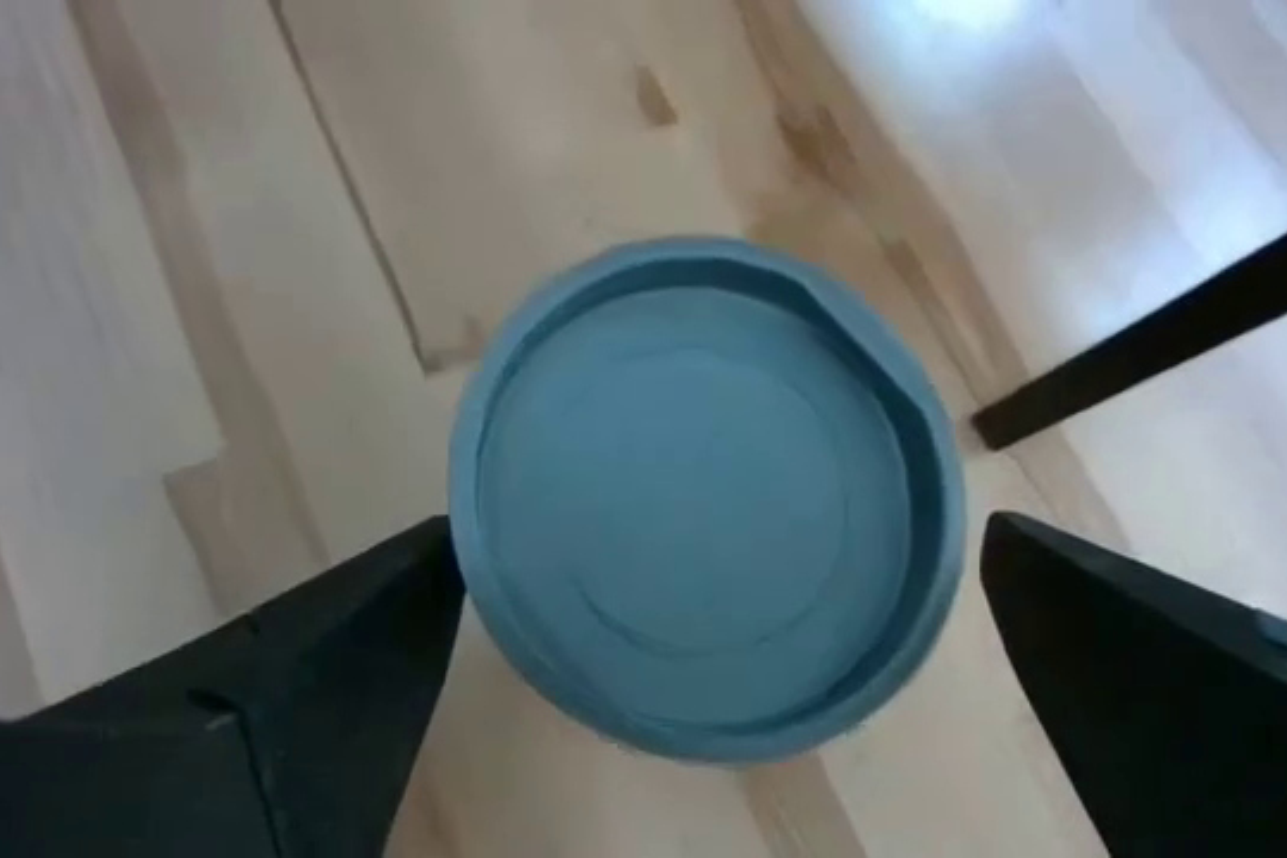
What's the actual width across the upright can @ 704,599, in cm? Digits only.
6.3
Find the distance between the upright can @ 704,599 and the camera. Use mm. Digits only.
94
